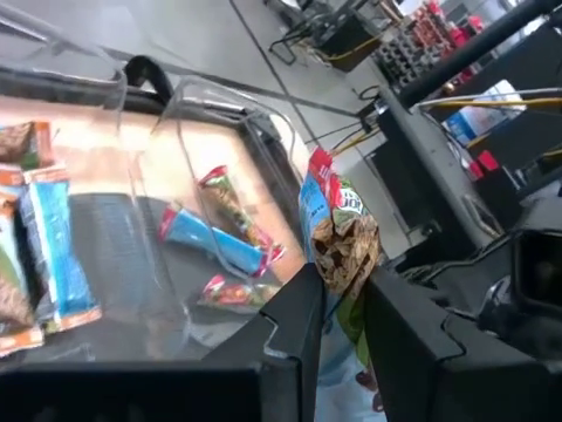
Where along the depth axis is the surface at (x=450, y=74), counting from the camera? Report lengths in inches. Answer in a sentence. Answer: The z-distance from the camera to the surface at (x=450, y=74) is 27.6 in.
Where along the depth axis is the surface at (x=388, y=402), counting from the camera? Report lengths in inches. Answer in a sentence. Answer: The z-distance from the camera to the surface at (x=388, y=402) is 3.1 in.
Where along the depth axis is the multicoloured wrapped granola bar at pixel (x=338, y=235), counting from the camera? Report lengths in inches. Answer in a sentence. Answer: The z-distance from the camera to the multicoloured wrapped granola bar at pixel (x=338, y=235) is 3.8 in.
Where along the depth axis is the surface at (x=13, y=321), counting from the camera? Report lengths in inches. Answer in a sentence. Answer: The z-distance from the camera to the surface at (x=13, y=321) is 9.6 in.
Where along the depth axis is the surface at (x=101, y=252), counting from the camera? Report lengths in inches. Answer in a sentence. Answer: The z-distance from the camera to the surface at (x=101, y=252) is 13.0 in.
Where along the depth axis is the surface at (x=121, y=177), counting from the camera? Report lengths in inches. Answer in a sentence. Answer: The z-distance from the camera to the surface at (x=121, y=177) is 15.4 in.
